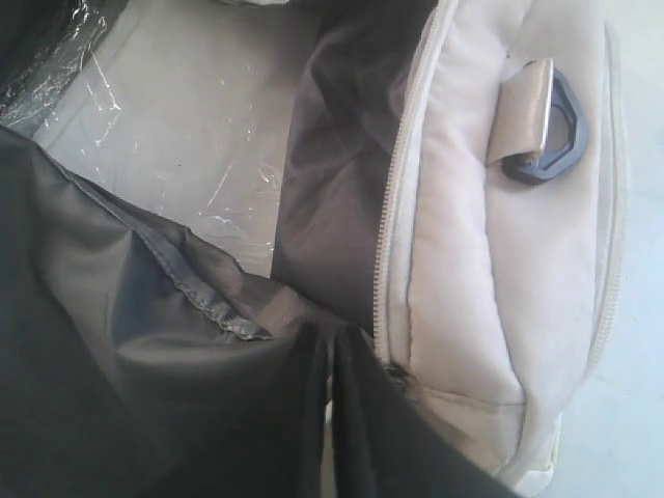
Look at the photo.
For this image, determine the depth of the spot at <580, 185>. Answer in centimetres.
Answer:
18.5
what's the real distance the spot at <514, 227> to the spot at <382, 376>
Answer in centimetres.
Answer:
10.2
Range to the spot at <185, 133>, in centimetres?
Answer:
40.2
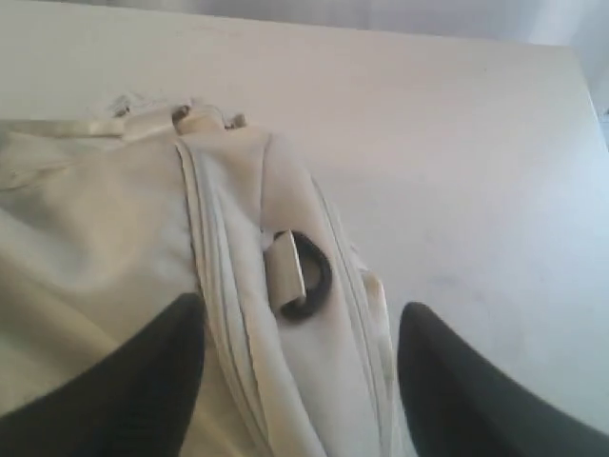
For this image, determine the depth of the spot at <50, 41>. Answer in centimetres.
Answer:
61.3
what's the real distance the spot at <359, 140> to the spot at <465, 223>
Answer in centimetres.
Answer:
14.5
Range to the spot at <553, 151>, in centimetres?
Answer:
51.3
